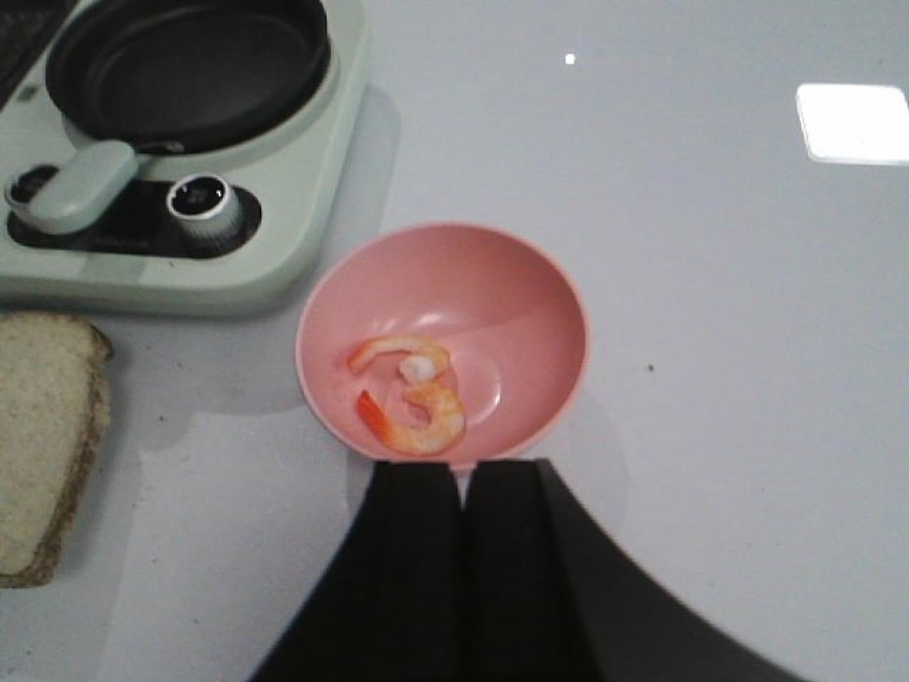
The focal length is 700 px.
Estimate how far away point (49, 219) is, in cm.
31.7
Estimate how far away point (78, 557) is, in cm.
33.5
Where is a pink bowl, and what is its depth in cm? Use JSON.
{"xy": [472, 287], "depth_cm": 37.4}
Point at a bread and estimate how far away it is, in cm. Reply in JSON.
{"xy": [54, 355], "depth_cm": 35.4}
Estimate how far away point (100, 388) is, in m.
0.345
